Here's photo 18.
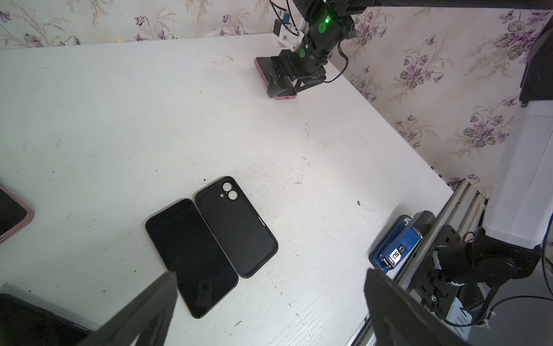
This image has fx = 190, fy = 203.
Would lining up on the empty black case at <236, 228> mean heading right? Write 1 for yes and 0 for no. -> 0
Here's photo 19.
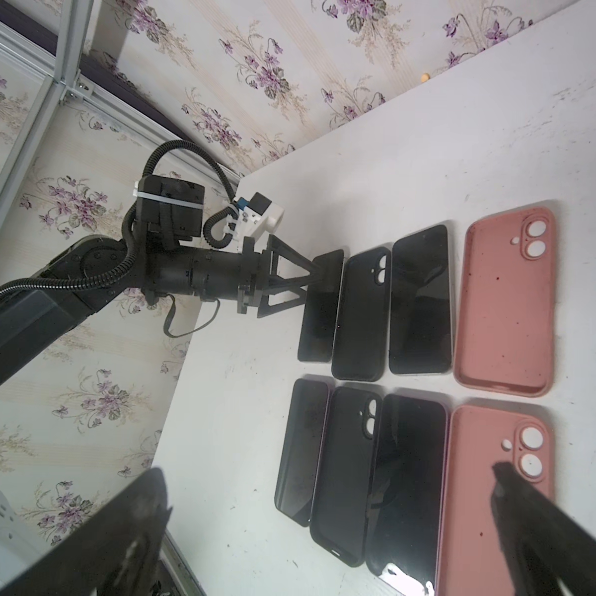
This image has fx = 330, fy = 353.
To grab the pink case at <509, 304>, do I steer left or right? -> Right.
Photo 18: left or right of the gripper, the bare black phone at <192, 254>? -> Left.
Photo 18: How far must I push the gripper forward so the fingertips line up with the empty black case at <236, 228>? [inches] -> 7 in.
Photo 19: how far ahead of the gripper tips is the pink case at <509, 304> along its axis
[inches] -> 8 in.
